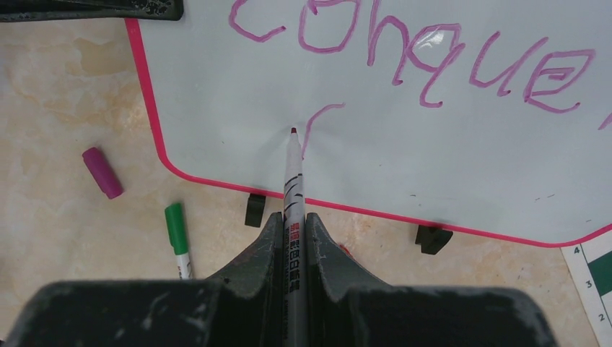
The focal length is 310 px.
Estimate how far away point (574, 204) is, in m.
0.21
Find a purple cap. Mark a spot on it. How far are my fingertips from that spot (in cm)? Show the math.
Where the fingertips would meet: at (297, 219), depth ≈ 14.9 cm
Purple cap: at (94, 159), depth ≈ 24.3 cm
Forward = object depth - fingertip depth = 24.3 - 14.9 = 9.4 cm
Right of the fingertips ≈ -16.3 cm
Down from the fingertips ≈ -3.3 cm
Straight-line distance = √(forward² + right² + down²) = √(9.4² + (-16.3)² + (-3.3)²) = 19.1 cm
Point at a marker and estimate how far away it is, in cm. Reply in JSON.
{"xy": [294, 238], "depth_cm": 10.8}
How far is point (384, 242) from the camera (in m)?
0.28
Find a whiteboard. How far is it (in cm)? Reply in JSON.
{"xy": [436, 148], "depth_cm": 18.6}
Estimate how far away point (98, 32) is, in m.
0.24
